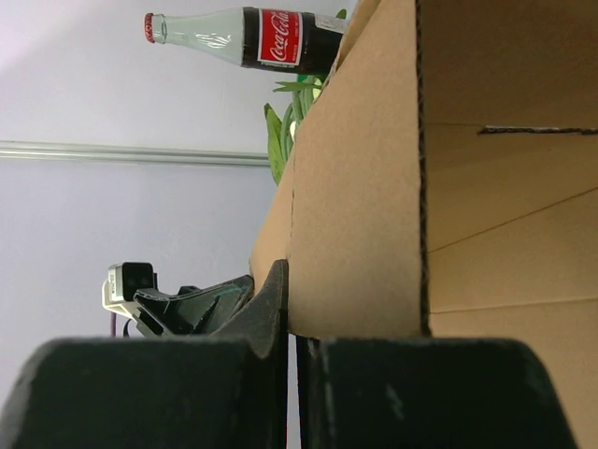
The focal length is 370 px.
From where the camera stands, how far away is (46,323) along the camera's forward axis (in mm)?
739

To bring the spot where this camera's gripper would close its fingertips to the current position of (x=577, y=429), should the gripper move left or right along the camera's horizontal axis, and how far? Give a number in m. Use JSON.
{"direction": "right", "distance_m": 0.025}

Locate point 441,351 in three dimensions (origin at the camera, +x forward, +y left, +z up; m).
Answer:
(0.033, -0.013, -0.012)

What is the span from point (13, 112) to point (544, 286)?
3.093 ft

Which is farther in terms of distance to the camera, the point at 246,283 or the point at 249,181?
the point at 249,181

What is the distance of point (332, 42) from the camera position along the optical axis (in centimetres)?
39.0

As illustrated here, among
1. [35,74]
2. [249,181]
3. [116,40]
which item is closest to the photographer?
[116,40]

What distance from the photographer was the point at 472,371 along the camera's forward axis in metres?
0.032

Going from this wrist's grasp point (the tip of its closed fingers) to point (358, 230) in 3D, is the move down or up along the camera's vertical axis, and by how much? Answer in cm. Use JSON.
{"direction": "up", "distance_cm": 1.7}

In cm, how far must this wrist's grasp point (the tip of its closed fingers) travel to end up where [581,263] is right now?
17.6

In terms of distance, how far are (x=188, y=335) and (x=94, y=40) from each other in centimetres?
56.5

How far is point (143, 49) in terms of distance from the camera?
64.5 centimetres

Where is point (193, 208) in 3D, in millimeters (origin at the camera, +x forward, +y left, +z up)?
(901, 255, 42)

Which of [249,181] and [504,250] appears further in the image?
[249,181]

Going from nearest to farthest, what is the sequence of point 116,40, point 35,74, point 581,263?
point 581,263
point 116,40
point 35,74

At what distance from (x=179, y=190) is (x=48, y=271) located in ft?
1.095

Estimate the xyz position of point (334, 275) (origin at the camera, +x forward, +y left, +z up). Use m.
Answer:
(0.085, -0.009, -0.012)

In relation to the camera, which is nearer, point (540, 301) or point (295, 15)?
point (540, 301)

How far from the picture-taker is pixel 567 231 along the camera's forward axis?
0.215m

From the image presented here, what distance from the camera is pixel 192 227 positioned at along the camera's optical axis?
88.1cm

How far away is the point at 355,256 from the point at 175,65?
2.367ft

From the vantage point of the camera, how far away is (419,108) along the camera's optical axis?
6.3 centimetres

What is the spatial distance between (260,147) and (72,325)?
0.589 m

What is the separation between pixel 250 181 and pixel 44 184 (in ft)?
1.575

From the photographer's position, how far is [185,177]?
0.928m

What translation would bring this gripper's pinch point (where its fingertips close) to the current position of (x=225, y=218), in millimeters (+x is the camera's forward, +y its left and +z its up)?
(759, 176, 35)

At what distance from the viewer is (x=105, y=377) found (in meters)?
0.032
